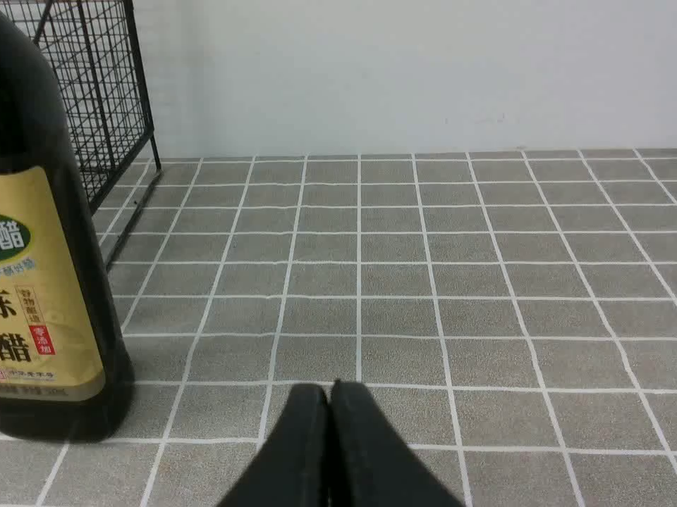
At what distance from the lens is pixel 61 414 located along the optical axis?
298mm

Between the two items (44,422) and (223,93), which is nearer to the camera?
(44,422)

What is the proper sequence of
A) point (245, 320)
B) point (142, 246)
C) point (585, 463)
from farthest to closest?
point (142, 246), point (245, 320), point (585, 463)

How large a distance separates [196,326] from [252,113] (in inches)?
9.70

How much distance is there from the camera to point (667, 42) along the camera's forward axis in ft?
1.726

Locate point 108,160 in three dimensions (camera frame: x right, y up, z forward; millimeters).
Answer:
(-180, 73, 496)

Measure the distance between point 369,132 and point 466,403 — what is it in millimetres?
308

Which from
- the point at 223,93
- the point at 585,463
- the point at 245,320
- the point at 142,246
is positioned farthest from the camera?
the point at 223,93

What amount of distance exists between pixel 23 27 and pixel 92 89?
0.302 feet

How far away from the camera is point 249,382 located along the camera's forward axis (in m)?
0.345

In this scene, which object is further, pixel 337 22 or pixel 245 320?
pixel 337 22

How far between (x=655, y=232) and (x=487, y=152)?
0.166 meters

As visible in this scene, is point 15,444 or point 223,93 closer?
point 15,444

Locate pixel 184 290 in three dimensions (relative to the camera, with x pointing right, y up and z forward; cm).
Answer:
(-10.1, -2.4, 41.6)

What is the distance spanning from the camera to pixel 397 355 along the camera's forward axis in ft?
1.174

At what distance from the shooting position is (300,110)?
1.844 feet

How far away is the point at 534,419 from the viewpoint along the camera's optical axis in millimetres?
319

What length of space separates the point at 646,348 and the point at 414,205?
0.658 ft

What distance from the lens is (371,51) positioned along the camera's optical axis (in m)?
0.533

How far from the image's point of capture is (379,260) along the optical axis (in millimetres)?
439

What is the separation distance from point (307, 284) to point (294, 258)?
33 millimetres

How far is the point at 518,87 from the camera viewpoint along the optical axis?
1.800 feet

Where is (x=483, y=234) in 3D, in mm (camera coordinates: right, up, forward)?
(103, 13, 462)
